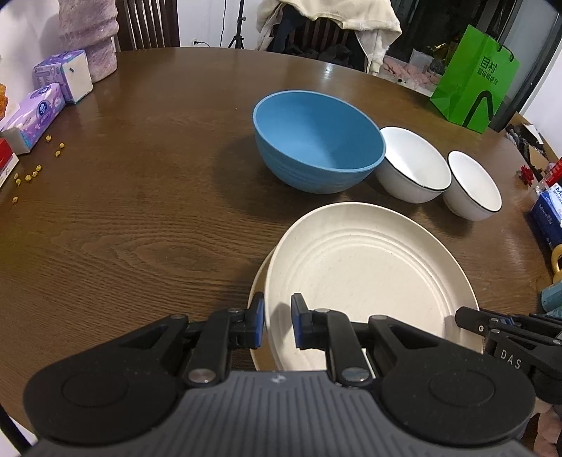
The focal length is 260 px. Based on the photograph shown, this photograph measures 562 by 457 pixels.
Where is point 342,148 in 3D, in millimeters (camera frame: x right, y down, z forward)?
(85, -116, 335)

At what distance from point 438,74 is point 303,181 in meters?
4.204

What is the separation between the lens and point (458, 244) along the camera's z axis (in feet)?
1.051

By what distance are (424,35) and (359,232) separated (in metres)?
4.298

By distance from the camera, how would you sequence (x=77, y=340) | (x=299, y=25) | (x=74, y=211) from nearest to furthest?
(x=77, y=340) < (x=74, y=211) < (x=299, y=25)

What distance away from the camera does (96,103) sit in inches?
14.54

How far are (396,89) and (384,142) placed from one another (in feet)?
1.485

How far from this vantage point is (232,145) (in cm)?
34.5

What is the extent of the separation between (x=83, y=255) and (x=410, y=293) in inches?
13.19

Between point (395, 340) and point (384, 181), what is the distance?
0.902 ft

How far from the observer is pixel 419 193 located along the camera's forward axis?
28.7 centimetres

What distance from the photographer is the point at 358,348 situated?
7.1 centimetres

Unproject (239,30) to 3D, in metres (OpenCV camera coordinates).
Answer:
(-0.256, -1.327, 1.315)

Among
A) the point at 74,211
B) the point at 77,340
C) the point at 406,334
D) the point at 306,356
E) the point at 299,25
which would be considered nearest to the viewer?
the point at 406,334

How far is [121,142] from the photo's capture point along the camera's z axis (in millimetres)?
320

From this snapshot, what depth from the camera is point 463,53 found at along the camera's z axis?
1.396 ft

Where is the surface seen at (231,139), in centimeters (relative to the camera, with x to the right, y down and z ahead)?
(-6.7, -13.4, 35.0)

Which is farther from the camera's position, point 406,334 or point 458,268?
point 458,268

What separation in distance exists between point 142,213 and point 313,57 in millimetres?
1250

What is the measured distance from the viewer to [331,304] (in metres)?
0.193

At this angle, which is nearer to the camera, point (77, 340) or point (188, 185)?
point (77, 340)

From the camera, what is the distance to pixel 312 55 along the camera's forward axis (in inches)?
43.31

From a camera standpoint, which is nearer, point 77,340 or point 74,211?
point 77,340
